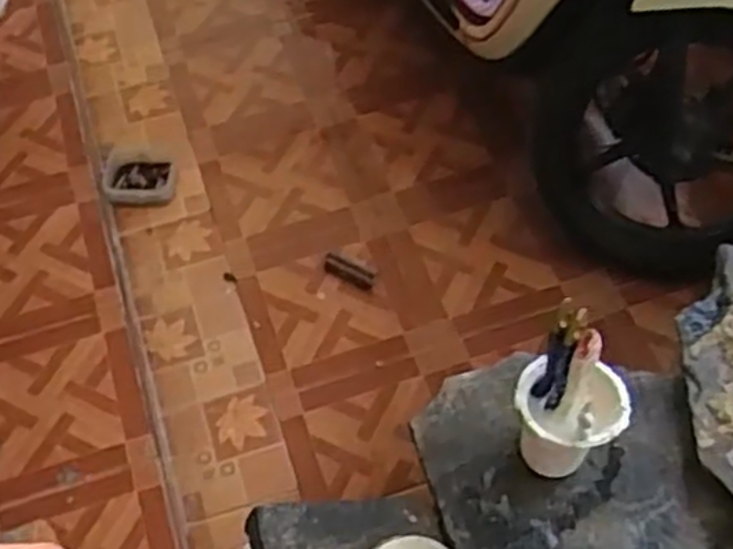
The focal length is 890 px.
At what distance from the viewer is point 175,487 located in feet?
4.579

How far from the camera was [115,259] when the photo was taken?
1.640 meters

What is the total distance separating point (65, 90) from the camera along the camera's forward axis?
1.859 meters

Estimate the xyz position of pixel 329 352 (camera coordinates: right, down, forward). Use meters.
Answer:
(-0.063, 0.136, 1.533)

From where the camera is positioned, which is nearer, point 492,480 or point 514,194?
point 492,480

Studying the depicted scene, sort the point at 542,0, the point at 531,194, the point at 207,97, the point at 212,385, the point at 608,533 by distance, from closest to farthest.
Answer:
the point at 608,533 → the point at 542,0 → the point at 212,385 → the point at 531,194 → the point at 207,97

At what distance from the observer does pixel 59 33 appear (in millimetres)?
1956

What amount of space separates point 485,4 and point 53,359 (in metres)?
0.971

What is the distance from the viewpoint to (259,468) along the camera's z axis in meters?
1.429

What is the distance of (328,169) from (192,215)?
0.279 metres

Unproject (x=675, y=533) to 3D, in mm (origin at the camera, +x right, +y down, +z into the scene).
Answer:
(286, 240, 827)

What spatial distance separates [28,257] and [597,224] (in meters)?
1.038

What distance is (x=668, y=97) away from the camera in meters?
1.457

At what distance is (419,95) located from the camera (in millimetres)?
1868

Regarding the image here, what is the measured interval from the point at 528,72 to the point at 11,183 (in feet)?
3.356

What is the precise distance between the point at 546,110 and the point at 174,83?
0.793 meters

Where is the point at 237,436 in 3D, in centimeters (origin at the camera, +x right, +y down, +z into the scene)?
(-21.1, 26.7, 145.2)

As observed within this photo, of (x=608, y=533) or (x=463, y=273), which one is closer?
(x=608, y=533)

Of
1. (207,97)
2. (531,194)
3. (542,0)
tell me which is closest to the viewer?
(542,0)

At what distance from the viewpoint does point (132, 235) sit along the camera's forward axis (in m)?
1.674

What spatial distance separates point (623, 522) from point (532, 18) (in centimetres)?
85.6

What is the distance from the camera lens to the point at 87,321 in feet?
5.079

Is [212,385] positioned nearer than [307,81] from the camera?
Yes
